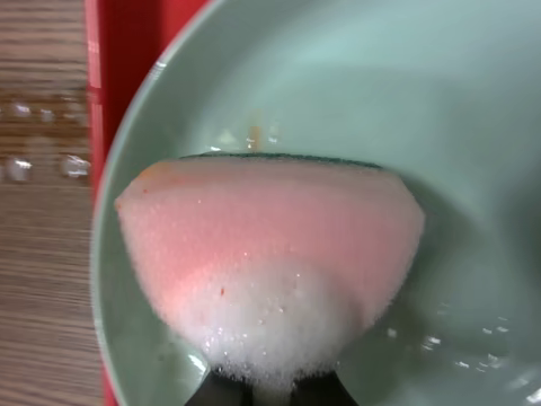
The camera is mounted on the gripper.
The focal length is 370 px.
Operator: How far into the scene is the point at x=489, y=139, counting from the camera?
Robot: 0.087 metres
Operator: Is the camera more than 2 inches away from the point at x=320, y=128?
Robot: yes
